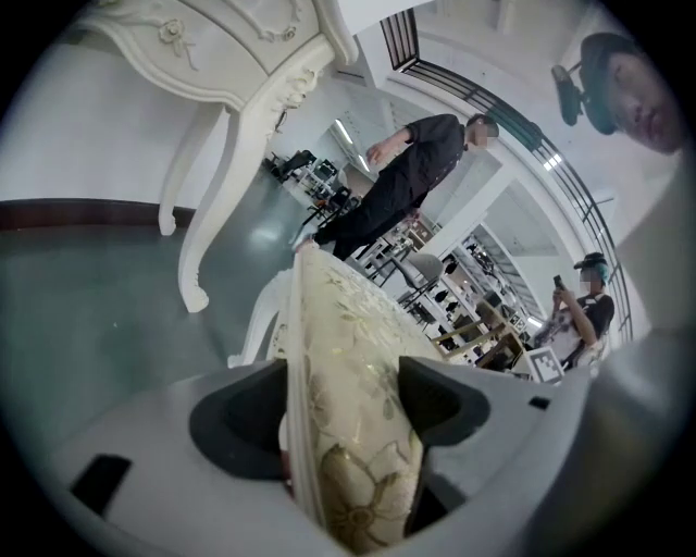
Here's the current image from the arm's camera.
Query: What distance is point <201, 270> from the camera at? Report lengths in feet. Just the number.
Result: 1.7
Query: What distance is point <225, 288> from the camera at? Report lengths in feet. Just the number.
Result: 1.8
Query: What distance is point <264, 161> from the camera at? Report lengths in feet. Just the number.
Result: 8.6
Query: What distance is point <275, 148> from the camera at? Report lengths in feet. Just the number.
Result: 8.6
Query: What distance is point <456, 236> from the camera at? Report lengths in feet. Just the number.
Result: 5.6
